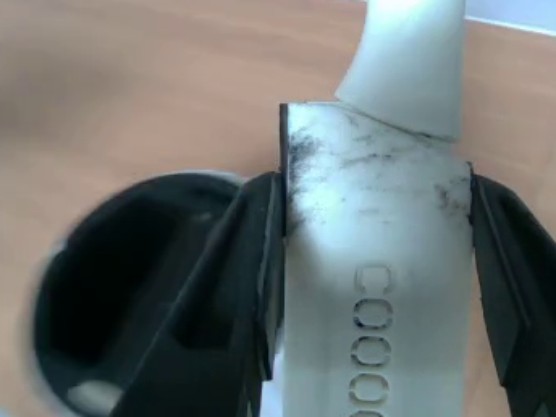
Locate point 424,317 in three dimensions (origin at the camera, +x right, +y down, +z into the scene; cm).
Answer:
(3.4, 2.6, 12.2)

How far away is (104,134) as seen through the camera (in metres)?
0.647

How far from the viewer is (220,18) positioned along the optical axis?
2.411 ft

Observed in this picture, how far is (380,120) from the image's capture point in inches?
4.60

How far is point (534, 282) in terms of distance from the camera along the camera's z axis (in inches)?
3.55

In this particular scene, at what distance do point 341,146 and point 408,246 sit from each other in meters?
0.027

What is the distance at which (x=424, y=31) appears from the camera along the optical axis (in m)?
0.114

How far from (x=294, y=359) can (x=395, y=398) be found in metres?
0.026

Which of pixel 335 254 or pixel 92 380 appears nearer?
pixel 335 254

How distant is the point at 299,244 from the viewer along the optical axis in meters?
0.122

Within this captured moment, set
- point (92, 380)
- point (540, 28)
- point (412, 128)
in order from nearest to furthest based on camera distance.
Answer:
1. point (412, 128)
2. point (92, 380)
3. point (540, 28)

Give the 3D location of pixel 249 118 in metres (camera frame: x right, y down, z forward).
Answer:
(-0.031, -0.104, 0.619)

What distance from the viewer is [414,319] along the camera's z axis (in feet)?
0.400

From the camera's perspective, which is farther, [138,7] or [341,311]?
[138,7]

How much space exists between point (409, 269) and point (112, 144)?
1.862ft

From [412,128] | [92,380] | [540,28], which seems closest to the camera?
[412,128]

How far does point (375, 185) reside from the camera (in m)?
0.118

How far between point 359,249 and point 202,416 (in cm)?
5.9

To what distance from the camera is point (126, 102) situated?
0.671 metres

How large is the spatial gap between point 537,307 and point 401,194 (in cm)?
4.2

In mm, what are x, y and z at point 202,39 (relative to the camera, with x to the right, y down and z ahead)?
(-98, -225, 716)

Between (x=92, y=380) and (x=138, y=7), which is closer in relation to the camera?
(x=92, y=380)
